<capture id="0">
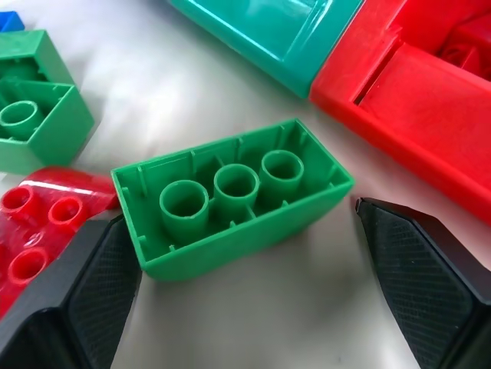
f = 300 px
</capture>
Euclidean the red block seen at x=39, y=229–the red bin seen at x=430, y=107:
11 centimeters
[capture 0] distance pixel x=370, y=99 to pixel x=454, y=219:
5 centimeters
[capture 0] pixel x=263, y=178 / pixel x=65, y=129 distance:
7 centimeters
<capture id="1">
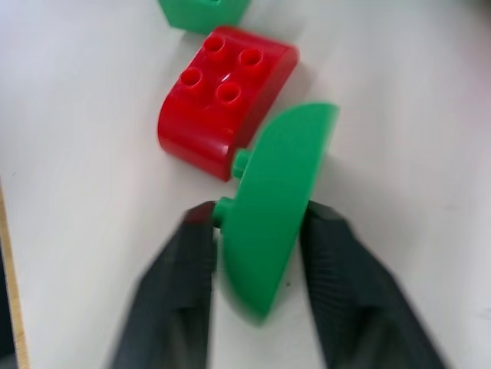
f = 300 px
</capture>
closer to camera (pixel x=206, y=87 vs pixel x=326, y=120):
Pixel x=326, y=120
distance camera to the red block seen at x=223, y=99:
11 centimeters
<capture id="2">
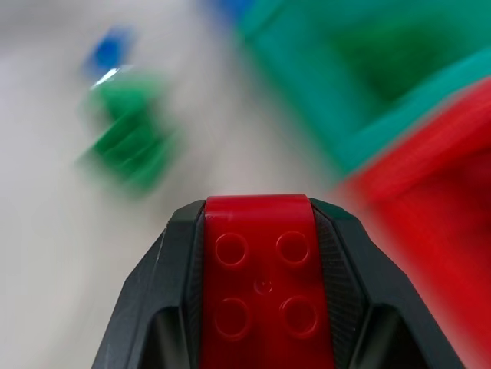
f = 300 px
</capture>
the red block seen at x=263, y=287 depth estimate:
8 centimeters
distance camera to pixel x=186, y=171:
19 centimeters
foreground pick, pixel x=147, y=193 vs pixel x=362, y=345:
Pixel x=362, y=345
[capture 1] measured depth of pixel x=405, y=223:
10 centimeters
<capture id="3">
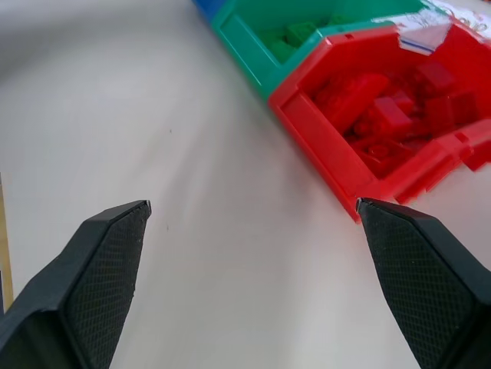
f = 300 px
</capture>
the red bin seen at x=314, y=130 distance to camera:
23 centimeters
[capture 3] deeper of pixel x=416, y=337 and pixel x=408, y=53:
Pixel x=408, y=53
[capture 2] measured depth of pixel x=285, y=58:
20 centimeters
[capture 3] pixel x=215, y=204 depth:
22 centimeters
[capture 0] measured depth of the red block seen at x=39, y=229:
9 centimeters
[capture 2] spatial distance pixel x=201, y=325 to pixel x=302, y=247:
3 centimeters
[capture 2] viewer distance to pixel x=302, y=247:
8 centimeters
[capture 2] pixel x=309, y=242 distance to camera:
8 centimeters
